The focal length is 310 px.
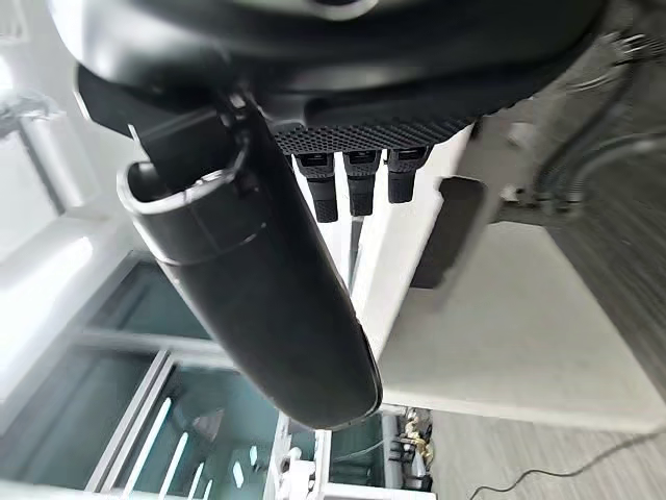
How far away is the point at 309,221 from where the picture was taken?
0.061 m

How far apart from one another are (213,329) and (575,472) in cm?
123.5

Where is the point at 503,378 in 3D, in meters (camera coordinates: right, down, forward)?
(0.363, 0.253, 0.667)

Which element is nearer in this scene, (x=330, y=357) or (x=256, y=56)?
(x=256, y=56)

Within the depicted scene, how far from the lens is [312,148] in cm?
8.8

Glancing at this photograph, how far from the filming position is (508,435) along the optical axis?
3.913ft

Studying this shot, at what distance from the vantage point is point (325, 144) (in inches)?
3.36

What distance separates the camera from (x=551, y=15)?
44 mm

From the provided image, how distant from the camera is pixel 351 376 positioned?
76 millimetres

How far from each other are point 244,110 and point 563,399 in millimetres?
832

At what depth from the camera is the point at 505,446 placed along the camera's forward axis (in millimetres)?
1207

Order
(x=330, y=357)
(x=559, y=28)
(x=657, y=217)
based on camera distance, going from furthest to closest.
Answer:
(x=657, y=217) → (x=330, y=357) → (x=559, y=28)

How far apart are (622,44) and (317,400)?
651 millimetres

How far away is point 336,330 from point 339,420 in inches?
1.24

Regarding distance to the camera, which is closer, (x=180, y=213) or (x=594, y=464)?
(x=180, y=213)

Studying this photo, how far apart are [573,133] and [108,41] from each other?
2.229ft

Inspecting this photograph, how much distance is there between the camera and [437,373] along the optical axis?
0.657 meters

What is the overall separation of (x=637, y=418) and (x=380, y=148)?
88.5cm

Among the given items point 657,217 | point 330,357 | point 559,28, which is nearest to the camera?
point 559,28

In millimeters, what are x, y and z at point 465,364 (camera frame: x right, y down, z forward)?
(290, 227, 682)

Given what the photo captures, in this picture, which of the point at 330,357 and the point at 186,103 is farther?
the point at 330,357

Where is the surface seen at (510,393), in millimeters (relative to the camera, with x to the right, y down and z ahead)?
(366, 274, 645)

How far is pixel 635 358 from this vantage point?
2.441 feet
